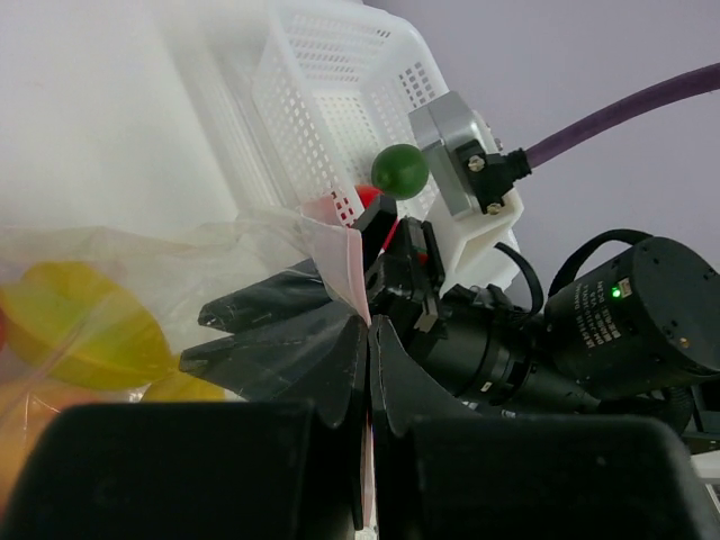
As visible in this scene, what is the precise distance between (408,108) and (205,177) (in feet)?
0.998

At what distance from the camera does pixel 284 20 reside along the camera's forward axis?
0.407m

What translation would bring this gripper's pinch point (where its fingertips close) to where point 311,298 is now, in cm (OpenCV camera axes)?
(-2.7, -0.6, 6.4)

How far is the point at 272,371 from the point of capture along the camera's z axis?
7.52 inches

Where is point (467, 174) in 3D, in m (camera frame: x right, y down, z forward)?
(0.037, -0.035, 0.162)

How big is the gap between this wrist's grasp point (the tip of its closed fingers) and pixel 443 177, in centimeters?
6.2

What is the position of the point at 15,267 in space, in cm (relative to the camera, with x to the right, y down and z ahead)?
(-22.7, -0.2, 28.1)

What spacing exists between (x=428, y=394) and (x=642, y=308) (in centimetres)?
11.6

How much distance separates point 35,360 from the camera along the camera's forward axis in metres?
0.263

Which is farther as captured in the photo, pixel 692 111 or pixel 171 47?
pixel 692 111

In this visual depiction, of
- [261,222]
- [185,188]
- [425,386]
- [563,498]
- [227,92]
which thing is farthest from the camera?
[227,92]

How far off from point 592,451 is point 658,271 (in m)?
0.167

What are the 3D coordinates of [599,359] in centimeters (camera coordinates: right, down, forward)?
(9.6, 3.6, 17.9)

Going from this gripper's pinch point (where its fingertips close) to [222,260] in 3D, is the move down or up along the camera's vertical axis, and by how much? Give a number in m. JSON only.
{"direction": "up", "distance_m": 0.028}

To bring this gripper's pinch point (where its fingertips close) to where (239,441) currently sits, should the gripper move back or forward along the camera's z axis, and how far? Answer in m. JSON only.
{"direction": "back", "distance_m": 0.117}

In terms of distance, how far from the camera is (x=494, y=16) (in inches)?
24.73

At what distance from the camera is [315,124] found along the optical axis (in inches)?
14.73

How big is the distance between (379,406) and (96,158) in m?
0.355

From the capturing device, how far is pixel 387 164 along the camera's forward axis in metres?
0.514

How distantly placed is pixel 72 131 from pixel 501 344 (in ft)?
1.132

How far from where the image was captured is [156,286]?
0.332 meters

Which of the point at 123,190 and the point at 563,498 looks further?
the point at 123,190

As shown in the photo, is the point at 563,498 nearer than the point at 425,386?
Yes

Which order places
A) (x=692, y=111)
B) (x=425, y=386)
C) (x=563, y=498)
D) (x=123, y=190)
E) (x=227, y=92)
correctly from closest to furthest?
1. (x=563, y=498)
2. (x=425, y=386)
3. (x=123, y=190)
4. (x=227, y=92)
5. (x=692, y=111)

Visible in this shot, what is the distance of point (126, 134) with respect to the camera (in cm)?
36.1

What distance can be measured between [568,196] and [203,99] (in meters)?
0.519

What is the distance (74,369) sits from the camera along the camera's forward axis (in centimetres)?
26.8
